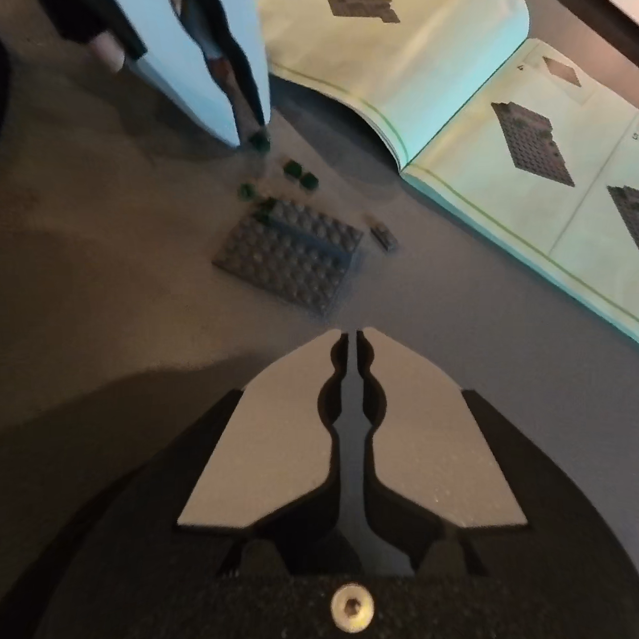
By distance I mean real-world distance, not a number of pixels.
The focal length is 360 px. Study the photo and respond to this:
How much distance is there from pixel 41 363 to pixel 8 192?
96 millimetres

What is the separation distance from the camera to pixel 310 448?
77mm

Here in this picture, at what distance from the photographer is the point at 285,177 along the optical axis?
8.72 inches

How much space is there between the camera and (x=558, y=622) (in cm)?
4.1

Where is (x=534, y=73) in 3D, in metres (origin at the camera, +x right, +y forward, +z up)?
(0.157, 0.265, 0.176)

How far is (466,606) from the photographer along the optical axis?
0.144 ft

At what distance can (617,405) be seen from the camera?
0.567 ft

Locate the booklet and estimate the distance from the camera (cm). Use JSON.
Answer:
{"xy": [527, 160], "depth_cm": 23.4}

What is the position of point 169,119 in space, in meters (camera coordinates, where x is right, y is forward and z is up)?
(-0.085, 0.234, 0.115)

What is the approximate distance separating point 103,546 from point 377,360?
74mm

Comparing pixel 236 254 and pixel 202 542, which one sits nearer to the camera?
pixel 202 542

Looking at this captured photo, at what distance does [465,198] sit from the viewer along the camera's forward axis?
0.715 ft

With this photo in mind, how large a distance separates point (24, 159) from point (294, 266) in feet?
0.51

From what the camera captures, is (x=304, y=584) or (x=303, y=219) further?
(x=303, y=219)

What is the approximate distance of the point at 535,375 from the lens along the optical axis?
0.18m

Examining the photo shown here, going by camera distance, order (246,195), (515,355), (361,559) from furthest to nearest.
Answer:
(246,195) → (515,355) → (361,559)

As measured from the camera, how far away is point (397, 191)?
0.22 meters

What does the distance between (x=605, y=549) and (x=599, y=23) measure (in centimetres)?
42.3

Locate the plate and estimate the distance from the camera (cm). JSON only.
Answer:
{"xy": [290, 248], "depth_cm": 19.8}
